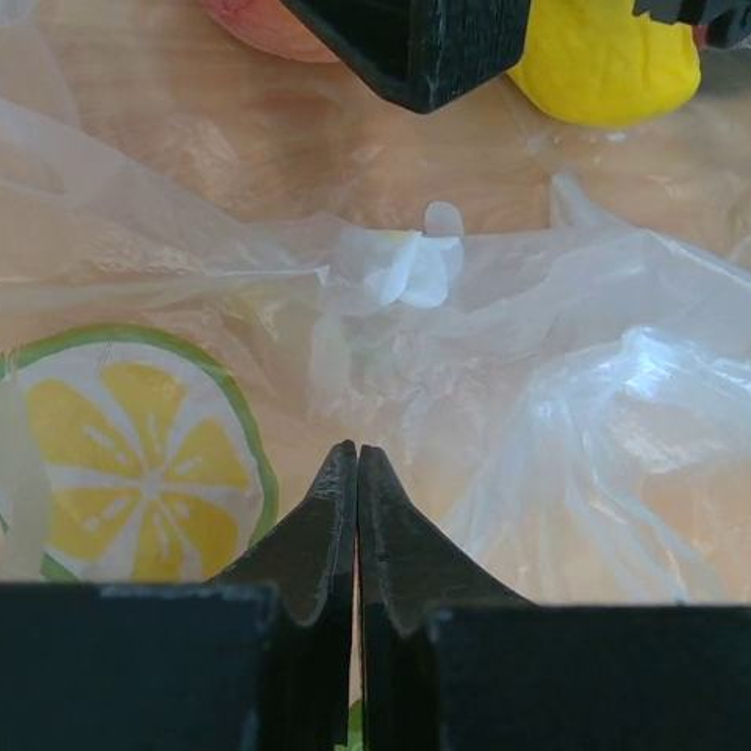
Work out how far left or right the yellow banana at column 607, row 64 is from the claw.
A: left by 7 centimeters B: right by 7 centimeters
B: right by 7 centimeters

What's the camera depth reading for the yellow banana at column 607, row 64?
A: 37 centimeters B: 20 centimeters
B: 20 centimeters

